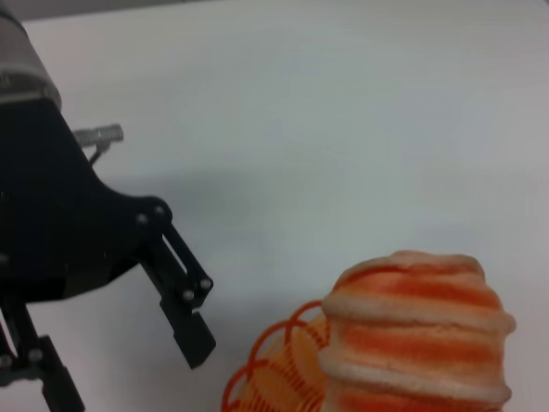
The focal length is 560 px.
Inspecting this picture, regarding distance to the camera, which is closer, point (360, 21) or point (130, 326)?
point (130, 326)

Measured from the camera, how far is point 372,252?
0.368 meters

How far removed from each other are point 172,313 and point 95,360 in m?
0.144

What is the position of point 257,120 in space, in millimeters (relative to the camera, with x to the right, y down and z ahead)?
(-14, -72, 472)

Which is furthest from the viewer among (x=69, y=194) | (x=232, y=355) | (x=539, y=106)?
(x=539, y=106)

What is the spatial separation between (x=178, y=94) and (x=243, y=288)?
0.219 m

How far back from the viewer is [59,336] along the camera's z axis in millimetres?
347

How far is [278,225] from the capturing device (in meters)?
0.389

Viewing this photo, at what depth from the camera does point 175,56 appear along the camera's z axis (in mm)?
539

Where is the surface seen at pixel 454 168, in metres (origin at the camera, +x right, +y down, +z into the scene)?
(0.135, -0.028, 0.420)

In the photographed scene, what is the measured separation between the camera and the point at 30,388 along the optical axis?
1.083 feet

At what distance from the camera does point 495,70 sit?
498 mm

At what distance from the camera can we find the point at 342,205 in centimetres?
39.6

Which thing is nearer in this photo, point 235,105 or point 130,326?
point 130,326

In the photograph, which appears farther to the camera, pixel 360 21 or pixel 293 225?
pixel 360 21

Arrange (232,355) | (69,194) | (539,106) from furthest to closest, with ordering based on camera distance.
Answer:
(539,106) > (232,355) > (69,194)

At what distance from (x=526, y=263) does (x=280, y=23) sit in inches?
13.21

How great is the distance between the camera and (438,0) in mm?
578

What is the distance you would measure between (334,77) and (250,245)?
202 millimetres

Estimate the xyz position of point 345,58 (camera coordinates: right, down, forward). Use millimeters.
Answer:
(66, -137, 522)

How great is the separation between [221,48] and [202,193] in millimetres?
189

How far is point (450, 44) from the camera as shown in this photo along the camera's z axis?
0.528 meters

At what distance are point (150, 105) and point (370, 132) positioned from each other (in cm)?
19.2
